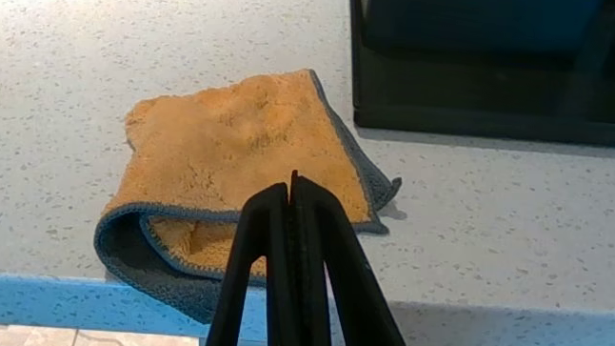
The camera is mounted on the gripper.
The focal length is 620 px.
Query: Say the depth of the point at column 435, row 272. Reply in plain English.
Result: About 12.2 in.
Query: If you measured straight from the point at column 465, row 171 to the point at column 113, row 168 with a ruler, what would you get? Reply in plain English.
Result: About 8.1 in.
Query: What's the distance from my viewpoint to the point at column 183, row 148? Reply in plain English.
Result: I'd say 12.3 in.
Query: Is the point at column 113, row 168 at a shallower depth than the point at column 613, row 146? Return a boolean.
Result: true
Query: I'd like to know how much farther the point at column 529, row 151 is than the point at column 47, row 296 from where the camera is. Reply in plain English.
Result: It's 4.2 in deeper.
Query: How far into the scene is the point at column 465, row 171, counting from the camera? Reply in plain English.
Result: About 14.7 in.
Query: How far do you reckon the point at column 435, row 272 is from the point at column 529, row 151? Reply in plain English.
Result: About 5.0 in apart.
